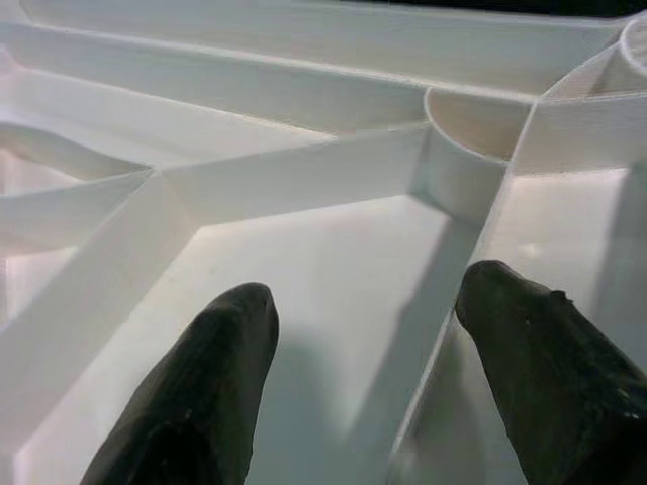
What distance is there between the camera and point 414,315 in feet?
0.41

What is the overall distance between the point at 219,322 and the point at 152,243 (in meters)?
0.10

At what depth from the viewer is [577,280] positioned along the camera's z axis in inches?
4.77

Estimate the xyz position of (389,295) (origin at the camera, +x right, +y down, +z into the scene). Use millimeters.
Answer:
(19, 17, 131)

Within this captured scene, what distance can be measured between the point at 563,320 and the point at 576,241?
71mm

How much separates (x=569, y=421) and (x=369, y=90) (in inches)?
5.54

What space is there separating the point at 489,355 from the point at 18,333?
13.6 cm

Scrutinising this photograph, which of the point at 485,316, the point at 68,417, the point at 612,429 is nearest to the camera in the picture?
the point at 612,429

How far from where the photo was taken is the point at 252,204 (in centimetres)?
16.7

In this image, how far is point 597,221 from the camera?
13.1 cm

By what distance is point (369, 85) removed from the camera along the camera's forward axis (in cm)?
16.8

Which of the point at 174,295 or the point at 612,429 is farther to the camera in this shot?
the point at 174,295

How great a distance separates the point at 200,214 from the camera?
0.17 meters

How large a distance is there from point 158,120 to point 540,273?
0.631ft

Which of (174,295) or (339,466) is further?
(174,295)

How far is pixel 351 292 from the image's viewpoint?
13.5 cm

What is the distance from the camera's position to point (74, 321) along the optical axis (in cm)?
13.9

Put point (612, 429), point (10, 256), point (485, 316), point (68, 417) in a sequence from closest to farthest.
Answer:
1. point (612, 429)
2. point (485, 316)
3. point (68, 417)
4. point (10, 256)

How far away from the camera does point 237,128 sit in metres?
0.20

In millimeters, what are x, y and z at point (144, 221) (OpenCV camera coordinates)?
(-71, -7, 157)

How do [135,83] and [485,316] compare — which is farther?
[135,83]

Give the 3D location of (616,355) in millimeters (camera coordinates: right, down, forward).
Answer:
(44, 17, 63)

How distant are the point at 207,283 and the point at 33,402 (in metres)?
0.06
